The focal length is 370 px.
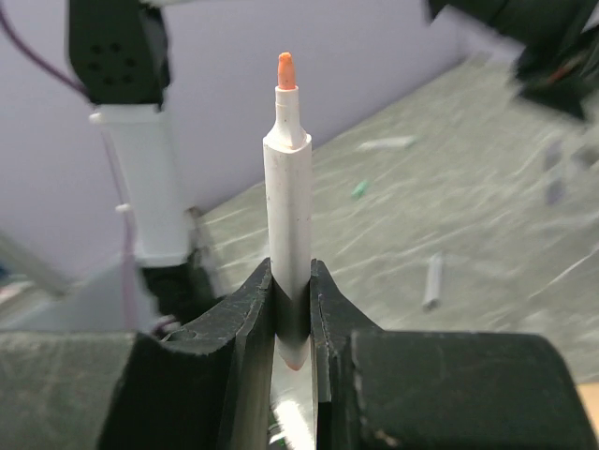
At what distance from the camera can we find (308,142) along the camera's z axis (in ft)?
0.311

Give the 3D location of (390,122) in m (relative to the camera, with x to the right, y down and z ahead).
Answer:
(0.176, -0.211, 0.771)

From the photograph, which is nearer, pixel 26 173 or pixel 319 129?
pixel 26 173

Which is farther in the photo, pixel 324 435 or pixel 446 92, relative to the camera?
pixel 446 92

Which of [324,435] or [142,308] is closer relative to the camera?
[324,435]

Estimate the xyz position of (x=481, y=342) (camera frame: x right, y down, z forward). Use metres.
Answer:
(0.016, 0.011, 0.034)

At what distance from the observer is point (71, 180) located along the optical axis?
0.642m

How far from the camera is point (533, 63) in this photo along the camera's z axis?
0.336 m

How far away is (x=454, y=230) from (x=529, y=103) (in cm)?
19.2

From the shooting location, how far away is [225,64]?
25.96 inches

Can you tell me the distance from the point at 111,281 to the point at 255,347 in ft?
2.333

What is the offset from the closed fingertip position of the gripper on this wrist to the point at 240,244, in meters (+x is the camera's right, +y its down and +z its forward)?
(-0.112, 0.019, 0.500)

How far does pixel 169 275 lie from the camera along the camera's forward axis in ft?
1.451

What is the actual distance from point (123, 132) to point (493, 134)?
58.0cm

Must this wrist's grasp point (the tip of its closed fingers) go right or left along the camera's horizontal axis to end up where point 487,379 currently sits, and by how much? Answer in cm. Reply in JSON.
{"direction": "right", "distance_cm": 2.1}

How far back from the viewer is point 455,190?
0.568 m

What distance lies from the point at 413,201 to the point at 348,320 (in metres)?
0.524

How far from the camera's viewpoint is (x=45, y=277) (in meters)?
0.684

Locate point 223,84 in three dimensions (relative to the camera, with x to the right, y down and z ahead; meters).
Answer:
(-0.154, -0.254, 0.676)

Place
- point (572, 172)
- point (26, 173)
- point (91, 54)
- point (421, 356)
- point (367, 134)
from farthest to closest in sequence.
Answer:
1. point (367, 134)
2. point (26, 173)
3. point (572, 172)
4. point (91, 54)
5. point (421, 356)

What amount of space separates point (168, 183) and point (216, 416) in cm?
35.0

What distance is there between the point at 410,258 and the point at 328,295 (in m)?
0.427

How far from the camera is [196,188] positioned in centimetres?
75.3

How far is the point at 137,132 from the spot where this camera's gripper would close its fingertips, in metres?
0.261

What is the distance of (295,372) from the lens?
1.451 feet

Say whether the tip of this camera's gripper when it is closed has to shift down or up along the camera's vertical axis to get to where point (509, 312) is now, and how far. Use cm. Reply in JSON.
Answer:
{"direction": "down", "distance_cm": 8.1}

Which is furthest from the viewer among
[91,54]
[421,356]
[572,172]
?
[572,172]
